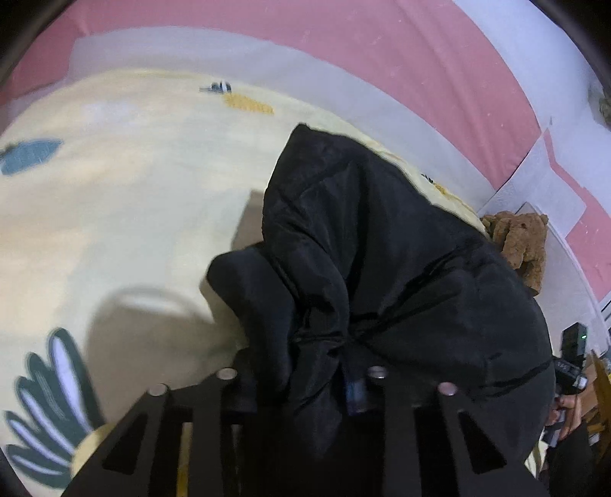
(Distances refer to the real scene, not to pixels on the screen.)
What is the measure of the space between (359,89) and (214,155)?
0.48 meters

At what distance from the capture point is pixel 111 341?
0.310 ft

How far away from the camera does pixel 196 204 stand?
189mm

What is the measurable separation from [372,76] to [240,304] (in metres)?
0.65

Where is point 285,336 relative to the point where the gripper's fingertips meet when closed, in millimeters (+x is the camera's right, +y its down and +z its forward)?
(-7, -3, -30)

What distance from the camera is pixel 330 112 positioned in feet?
1.73

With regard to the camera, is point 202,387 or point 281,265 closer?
point 202,387

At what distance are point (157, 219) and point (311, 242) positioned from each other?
0.430ft

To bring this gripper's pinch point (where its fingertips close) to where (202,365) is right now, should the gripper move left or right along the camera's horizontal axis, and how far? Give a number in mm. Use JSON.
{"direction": "left", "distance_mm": 58}

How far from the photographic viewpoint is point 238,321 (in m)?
0.15

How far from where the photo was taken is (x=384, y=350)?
0.12 metres

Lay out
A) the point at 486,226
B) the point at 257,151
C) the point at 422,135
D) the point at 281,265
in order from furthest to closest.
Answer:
the point at 486,226 > the point at 422,135 > the point at 257,151 > the point at 281,265

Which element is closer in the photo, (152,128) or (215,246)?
(215,246)

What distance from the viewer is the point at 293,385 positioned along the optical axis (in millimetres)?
89

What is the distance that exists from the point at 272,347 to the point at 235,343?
0.172ft

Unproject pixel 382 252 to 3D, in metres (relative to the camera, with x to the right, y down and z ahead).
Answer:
(0.046, -0.007, 0.129)

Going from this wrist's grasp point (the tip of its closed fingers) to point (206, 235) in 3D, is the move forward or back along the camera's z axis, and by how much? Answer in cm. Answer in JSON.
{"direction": "forward", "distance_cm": 4.5}

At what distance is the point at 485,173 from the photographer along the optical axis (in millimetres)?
722

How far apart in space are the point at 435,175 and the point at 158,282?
2.966 feet

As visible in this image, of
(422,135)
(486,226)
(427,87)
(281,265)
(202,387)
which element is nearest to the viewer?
(202,387)

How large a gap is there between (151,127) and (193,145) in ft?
0.24

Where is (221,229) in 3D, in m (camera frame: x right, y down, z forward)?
(-0.068, -0.030, 0.187)

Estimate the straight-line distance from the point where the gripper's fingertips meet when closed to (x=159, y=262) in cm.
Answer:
10.6

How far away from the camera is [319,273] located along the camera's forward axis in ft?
0.35

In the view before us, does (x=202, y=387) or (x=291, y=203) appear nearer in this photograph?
(x=202, y=387)

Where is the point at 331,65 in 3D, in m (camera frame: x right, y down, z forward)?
(0.071, -0.490, 0.420)

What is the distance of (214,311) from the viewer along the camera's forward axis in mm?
144
